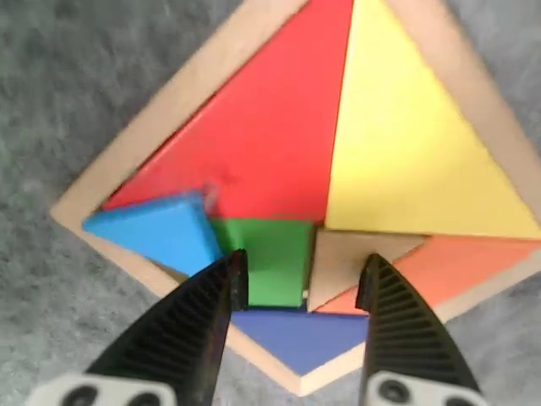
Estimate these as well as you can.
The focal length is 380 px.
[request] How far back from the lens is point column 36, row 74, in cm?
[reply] 11.4
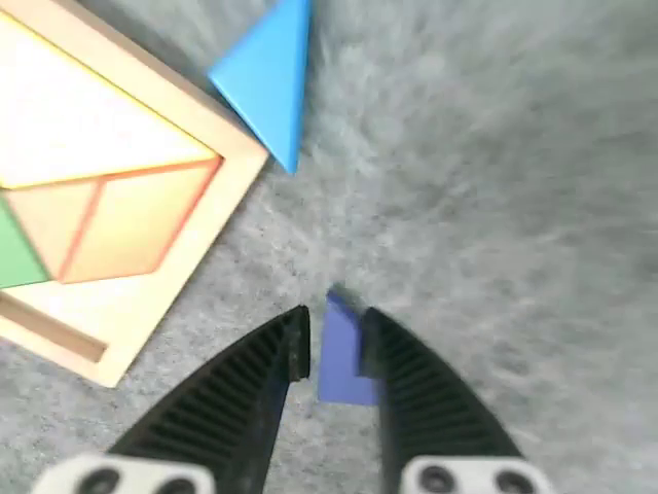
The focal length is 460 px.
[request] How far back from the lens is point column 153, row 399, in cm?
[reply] 20.0
